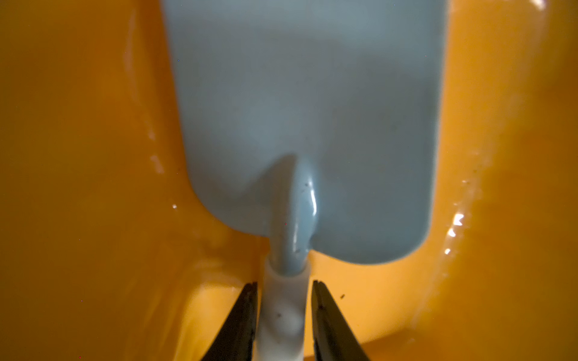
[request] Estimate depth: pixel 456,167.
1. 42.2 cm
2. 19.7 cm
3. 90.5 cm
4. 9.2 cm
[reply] 4
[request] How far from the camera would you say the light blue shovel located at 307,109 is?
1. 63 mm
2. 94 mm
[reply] 1
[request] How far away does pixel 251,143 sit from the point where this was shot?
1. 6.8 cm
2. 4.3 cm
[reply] 1
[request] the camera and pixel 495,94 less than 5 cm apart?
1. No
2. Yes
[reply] 1
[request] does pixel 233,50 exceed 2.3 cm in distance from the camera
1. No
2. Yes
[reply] 2
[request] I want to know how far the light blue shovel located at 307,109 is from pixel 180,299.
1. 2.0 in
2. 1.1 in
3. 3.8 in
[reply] 3
